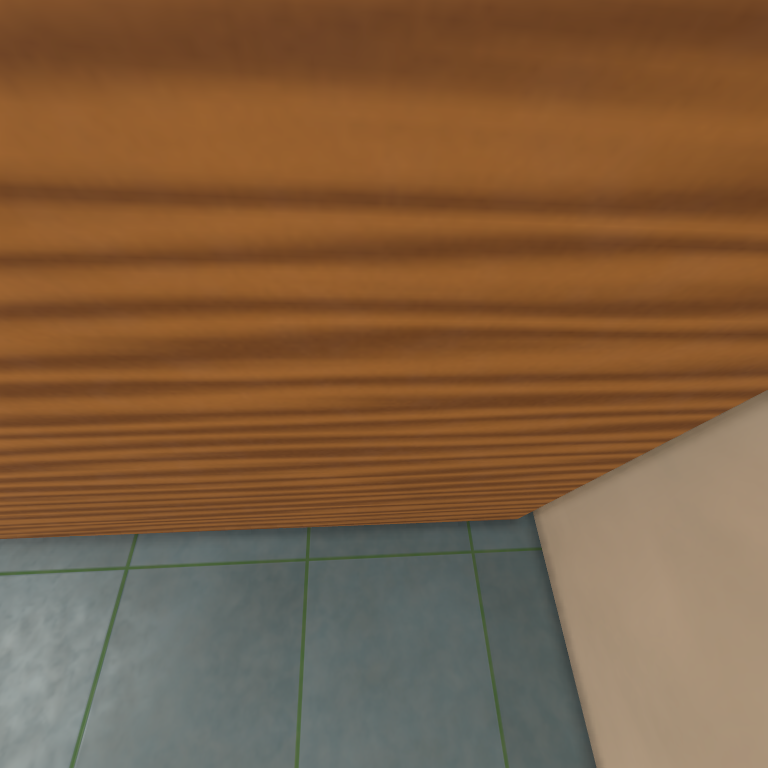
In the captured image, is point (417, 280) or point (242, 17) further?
point (417, 280)

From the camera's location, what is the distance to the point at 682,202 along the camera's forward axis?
212 millimetres

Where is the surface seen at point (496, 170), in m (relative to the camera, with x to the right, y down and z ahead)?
(0.058, -0.111, 0.190)

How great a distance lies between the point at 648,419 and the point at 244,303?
1.672 feet

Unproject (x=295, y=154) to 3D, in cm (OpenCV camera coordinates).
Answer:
(-4.3, -11.2, 17.9)

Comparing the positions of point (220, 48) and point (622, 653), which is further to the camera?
point (622, 653)

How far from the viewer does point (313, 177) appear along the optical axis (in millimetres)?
189

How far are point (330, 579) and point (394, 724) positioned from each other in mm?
327

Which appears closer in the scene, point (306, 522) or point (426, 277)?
point (426, 277)

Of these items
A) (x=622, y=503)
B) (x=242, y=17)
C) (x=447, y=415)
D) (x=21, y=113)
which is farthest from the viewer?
(x=622, y=503)

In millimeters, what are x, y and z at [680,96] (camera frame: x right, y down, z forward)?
(134, -130, 166)

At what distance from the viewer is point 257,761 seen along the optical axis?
0.77m

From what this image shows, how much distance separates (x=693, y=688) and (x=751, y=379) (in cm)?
52.1

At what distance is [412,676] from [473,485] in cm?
51.9

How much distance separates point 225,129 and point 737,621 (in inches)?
31.40

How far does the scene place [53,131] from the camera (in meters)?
0.17

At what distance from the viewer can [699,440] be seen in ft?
1.85

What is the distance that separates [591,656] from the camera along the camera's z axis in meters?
0.82

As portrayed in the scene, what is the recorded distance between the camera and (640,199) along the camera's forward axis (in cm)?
20.9

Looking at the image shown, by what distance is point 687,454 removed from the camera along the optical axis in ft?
1.92

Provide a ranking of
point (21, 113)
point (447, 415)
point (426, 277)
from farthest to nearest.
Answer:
point (447, 415) → point (426, 277) → point (21, 113)

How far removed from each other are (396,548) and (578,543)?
1.484 feet

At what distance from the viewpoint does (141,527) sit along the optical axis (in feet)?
2.95
